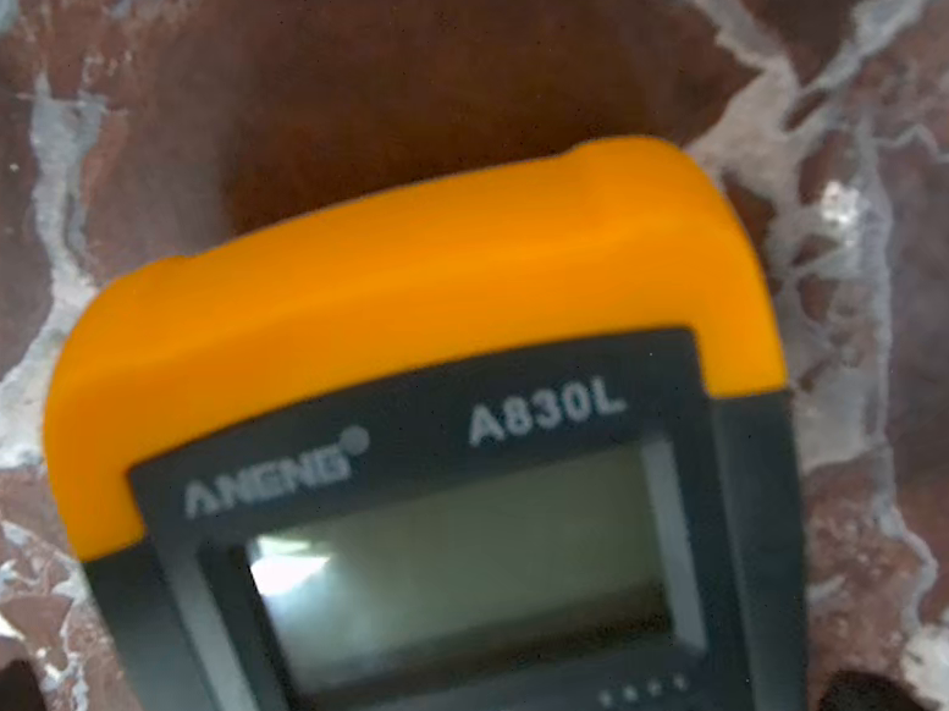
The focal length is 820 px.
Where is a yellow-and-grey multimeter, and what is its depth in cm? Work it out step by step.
Pixel: (419, 431)
Opposite edges: (125, 671), (799, 511)
Span in pixels = √((799 - 125)² + (671 - 511)²) = 693 px
Physical span ≈ 6.8 cm
Depth = focal length × physical span / span in pixels = 820 × 6.8 / 693 = 8.0 cm
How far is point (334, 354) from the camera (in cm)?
7.2
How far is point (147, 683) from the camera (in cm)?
8.3
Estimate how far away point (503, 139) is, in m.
0.099
